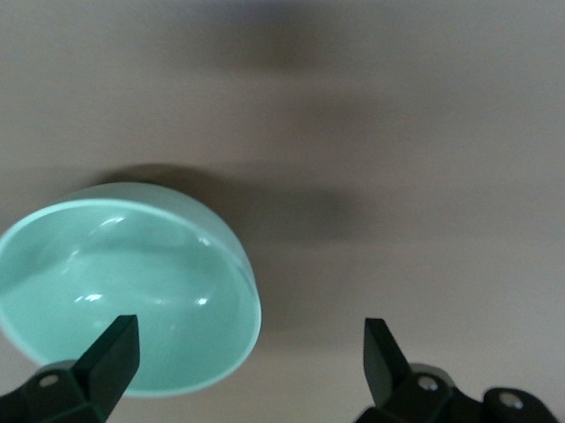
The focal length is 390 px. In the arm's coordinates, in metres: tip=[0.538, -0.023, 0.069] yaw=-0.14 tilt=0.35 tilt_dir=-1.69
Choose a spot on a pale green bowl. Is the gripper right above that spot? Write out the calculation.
Pale green bowl: pixel (113, 250)
Spot straight below the gripper: (256, 284)
Offset right in the image ≈ -0.088 m
Offset up in the image ≈ -0.009 m (as if seen from straight overhead; perspective puts the point's pixel above the landing spot)
Image right, in the arm's axes = (cos(yaw), sin(yaw)) = (cos(-0.14), sin(-0.14)) = (0.990, -0.140)
Image up, in the arm's axes = (-sin(yaw), cos(yaw)) = (0.140, 0.990)
Move = offset right × image right + offset up × image up = -0.088 × (0.990, -0.140) + (-0.009) × (0.140, 0.990) = (-0.088, 0.003) m
Goal = tip + move = (0.538, -0.023) + (-0.088, 0.003) = (0.450, -0.020) m
Length of the move = √((-0.088)² + 0.003²) = 0.088 m
Lined up (within 0.02 m)? 0.088 ≥ 0.02, so no
